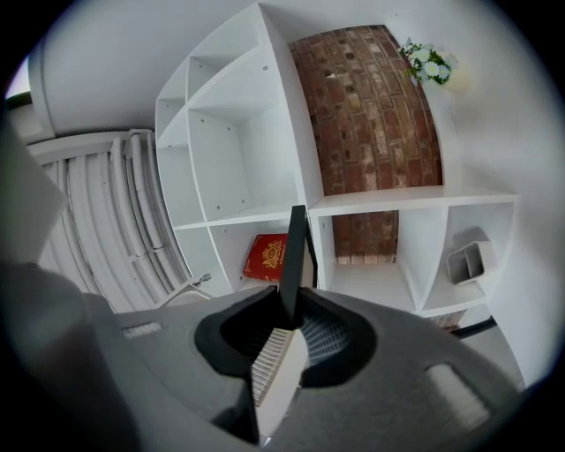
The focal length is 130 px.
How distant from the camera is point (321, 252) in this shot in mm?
274

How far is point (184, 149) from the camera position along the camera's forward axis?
567 millimetres

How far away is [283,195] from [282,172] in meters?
0.093

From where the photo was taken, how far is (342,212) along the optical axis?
233 mm

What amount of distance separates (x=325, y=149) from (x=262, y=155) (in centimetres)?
25.8

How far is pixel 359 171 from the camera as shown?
45.3 centimetres

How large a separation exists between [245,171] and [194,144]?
0.253m

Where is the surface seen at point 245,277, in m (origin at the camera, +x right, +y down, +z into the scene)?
(-0.165, 0.228, 0.533)

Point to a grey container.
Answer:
(468, 259)

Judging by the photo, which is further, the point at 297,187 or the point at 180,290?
the point at 180,290

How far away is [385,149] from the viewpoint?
1.270ft

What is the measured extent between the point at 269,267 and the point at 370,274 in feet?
1.181

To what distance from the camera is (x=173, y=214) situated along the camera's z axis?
546 millimetres

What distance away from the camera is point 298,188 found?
252 millimetres

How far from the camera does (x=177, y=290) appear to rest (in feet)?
1.707

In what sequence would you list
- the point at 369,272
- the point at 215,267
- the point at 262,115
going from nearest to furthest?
the point at 369,272 < the point at 262,115 < the point at 215,267

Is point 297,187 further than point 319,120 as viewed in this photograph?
No

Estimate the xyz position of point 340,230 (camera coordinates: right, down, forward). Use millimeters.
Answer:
(240, 30, 552)
